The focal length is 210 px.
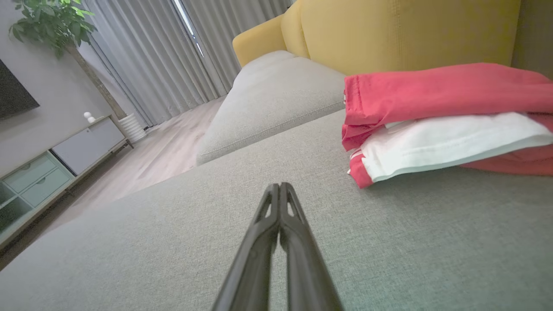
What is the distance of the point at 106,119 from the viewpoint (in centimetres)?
250.0

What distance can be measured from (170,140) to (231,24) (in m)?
2.00

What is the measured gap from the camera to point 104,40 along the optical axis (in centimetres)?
301.3

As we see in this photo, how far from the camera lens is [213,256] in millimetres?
208

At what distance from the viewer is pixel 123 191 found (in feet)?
5.27

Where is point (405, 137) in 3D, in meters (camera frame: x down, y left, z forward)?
(-0.031, -0.112, 0.184)

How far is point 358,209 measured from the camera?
194 mm

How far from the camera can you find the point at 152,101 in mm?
3498

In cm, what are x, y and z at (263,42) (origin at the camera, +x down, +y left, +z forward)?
(-150.9, 15.7, 243.8)

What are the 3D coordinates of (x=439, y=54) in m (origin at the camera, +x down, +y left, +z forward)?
(-0.261, -0.359, 0.455)

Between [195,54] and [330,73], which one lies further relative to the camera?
[195,54]

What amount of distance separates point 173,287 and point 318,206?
0.518ft

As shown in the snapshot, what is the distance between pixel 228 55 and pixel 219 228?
11.818 ft

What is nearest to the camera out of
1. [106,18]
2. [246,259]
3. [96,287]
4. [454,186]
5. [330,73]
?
[246,259]

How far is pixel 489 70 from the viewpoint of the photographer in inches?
7.99

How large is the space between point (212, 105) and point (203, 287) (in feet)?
10.76

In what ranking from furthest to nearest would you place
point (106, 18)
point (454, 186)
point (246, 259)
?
1. point (106, 18)
2. point (454, 186)
3. point (246, 259)

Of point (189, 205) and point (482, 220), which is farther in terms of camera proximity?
point (189, 205)

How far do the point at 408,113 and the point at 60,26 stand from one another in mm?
3608

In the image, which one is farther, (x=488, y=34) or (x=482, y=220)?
(x=488, y=34)

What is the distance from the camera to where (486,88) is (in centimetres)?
16.9

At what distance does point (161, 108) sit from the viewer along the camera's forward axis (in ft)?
11.70

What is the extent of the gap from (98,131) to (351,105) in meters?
2.98
